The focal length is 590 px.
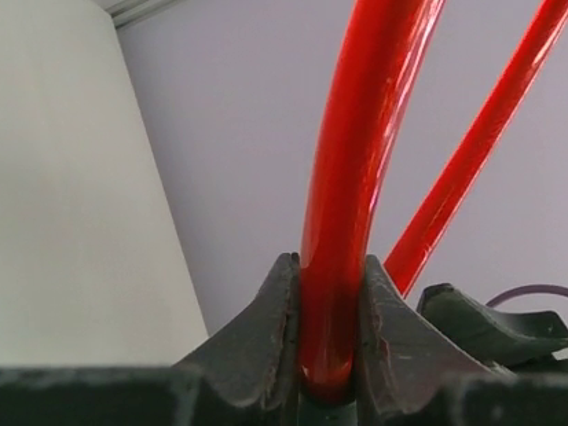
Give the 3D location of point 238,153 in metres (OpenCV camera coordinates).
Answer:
(-0.068, -0.093, 0.925)

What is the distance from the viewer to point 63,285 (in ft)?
1.96

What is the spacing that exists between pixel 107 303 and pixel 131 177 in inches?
8.52

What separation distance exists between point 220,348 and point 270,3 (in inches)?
36.17

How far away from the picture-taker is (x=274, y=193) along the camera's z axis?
0.90 m

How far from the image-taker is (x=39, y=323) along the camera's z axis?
54.5cm

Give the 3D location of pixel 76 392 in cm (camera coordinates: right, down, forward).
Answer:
(-1.2, 1.0, 3.5)

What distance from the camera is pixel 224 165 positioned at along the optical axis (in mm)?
929

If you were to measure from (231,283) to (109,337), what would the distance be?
0.29 m

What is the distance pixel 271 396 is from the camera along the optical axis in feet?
0.23

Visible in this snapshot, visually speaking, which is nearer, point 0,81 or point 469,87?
point 0,81

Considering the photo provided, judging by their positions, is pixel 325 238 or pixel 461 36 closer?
pixel 325 238

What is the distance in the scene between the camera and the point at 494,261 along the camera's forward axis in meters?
0.80

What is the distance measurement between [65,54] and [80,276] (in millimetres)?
315

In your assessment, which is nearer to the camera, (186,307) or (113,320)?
(113,320)

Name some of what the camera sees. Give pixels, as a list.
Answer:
- red cable (345, 140)

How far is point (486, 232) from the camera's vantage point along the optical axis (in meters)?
0.80

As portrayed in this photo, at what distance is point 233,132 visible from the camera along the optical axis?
0.93m
